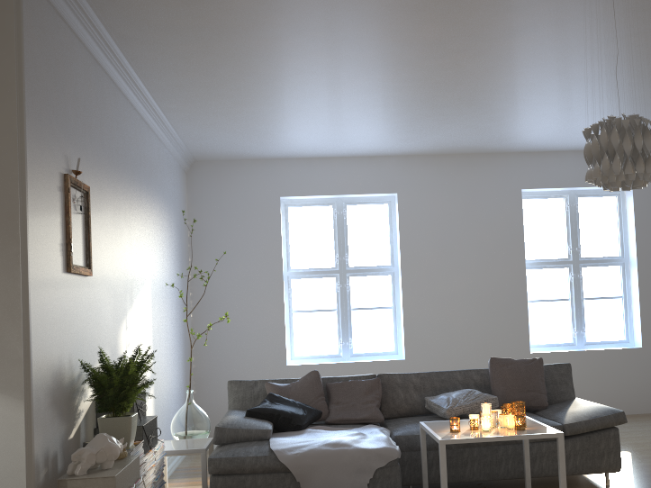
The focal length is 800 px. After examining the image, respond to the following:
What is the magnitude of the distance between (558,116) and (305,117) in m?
2.17

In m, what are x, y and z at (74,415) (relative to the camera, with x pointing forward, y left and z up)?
(3.83, 1.19, -0.81)

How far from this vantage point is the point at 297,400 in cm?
557

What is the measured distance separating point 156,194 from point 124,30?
81.5 inches

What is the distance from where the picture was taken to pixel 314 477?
4.44 meters

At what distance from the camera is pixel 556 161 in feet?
27.3

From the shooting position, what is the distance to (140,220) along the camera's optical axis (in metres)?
5.70

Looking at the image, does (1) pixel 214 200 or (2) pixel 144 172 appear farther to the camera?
(1) pixel 214 200

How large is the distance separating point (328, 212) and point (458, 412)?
3.61 m

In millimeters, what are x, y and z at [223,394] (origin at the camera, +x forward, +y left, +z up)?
(7999, 1015, -1509)

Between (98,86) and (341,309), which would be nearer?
(98,86)

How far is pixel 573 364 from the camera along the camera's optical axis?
8136 millimetres

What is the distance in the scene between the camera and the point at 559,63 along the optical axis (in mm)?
5283

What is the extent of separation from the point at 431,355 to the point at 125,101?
4.18 metres

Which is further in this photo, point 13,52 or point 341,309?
point 341,309

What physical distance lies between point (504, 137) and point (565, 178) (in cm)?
117

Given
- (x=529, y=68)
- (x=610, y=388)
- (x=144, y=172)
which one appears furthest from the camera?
(x=610, y=388)

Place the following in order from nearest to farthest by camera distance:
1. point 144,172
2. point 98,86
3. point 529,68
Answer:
point 98,86 → point 529,68 → point 144,172

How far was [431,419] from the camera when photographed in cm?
546

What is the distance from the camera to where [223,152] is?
780 centimetres

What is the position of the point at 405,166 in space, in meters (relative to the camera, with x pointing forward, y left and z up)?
(8.26, -0.83, 0.80)

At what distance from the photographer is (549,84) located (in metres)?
5.77

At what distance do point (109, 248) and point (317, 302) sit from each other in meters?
3.87
